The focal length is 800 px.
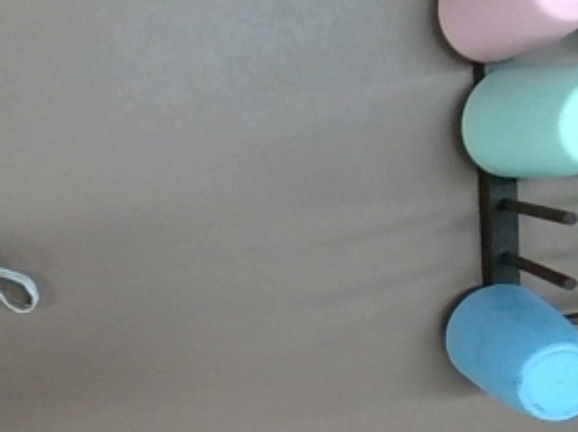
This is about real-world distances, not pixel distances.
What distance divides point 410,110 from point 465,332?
0.165m

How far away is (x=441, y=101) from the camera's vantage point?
61.2 centimetres

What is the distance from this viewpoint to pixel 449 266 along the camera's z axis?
0.629 metres

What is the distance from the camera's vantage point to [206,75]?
583 mm

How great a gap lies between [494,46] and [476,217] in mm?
129

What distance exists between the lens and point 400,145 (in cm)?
61.1

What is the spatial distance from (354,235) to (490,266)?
10.3cm

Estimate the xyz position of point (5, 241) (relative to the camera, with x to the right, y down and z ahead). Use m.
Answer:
(-0.211, 0.018, 0.573)

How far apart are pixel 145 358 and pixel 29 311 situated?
0.096 metres

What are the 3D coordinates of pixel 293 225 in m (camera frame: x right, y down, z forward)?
(0.001, 0.008, 0.606)

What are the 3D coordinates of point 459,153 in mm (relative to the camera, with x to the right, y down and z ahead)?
(121, -44, 619)

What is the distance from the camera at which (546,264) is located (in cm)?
63.9

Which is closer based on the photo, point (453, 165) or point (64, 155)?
point (64, 155)

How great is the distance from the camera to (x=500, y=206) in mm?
616

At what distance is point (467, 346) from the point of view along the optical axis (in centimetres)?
58.8

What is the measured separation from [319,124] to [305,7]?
0.082 metres

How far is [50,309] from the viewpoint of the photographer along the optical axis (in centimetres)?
58.4

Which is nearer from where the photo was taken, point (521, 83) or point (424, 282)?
point (521, 83)

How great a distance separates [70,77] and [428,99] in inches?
10.15

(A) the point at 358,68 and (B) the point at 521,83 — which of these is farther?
(A) the point at 358,68

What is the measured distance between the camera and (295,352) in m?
0.618
